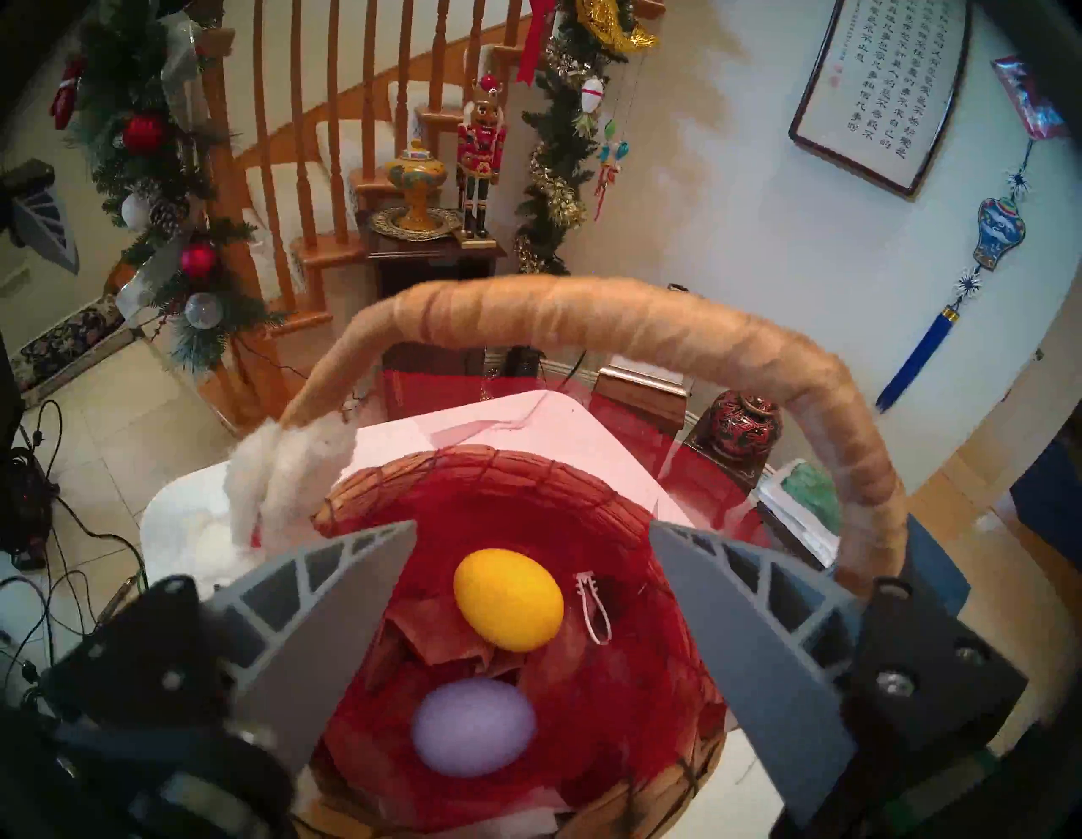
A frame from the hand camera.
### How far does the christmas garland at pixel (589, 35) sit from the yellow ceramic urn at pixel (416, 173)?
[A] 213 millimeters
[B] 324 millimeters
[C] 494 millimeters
C

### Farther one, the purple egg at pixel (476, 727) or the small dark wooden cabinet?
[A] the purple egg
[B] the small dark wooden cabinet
B

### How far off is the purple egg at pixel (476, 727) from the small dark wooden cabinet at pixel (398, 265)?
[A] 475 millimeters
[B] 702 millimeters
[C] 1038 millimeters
C

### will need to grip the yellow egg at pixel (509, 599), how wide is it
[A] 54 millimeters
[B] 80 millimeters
A

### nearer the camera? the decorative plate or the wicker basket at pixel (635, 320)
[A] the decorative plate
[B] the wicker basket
B

